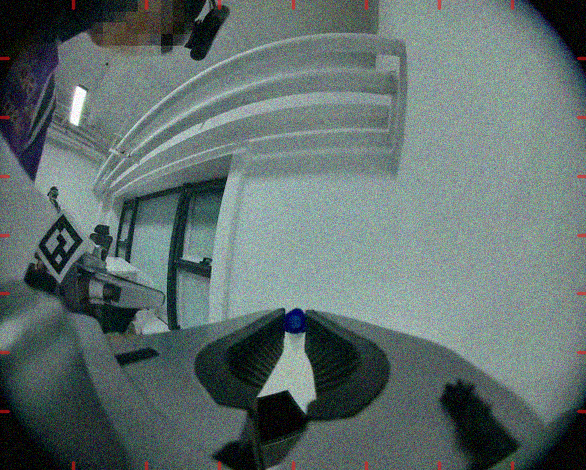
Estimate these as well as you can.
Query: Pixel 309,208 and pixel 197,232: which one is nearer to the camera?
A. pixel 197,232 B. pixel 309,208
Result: B
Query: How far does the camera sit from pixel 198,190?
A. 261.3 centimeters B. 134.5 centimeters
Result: B
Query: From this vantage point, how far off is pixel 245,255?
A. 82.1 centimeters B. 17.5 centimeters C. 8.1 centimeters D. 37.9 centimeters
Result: A
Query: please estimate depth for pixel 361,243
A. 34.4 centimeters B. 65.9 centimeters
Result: B
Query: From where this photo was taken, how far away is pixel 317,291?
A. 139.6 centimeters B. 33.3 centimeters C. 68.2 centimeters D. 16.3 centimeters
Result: C
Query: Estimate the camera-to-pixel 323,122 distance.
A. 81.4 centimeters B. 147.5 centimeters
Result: A
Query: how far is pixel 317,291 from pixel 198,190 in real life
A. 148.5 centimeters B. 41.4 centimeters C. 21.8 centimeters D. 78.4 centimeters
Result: A
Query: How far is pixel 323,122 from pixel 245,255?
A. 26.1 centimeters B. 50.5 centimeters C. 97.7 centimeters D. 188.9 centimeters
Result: C
